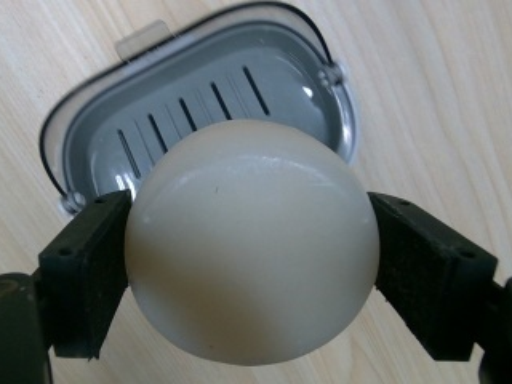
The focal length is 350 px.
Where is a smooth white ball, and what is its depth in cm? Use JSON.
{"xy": [252, 231], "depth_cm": 7.4}
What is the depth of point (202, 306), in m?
0.080
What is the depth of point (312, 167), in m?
0.073
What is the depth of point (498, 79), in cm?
18.6
